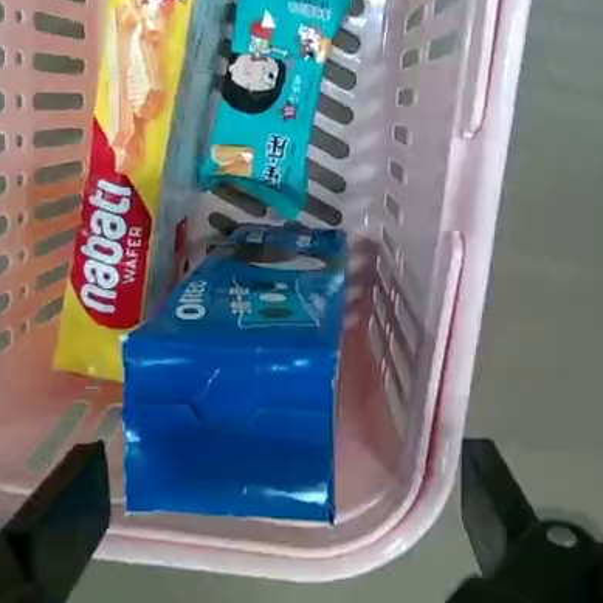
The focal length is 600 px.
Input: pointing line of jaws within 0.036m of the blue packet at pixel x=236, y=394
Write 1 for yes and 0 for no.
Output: 1
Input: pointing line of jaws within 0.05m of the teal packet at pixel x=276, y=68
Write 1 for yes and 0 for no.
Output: 0
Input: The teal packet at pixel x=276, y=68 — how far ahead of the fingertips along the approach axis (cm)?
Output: 13.5
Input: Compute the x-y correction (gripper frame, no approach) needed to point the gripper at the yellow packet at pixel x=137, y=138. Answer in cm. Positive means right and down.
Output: -6.1, -8.2
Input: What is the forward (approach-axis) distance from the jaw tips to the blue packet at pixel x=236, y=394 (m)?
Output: 0.007
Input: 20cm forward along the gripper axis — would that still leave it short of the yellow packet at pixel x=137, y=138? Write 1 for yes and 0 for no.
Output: 0
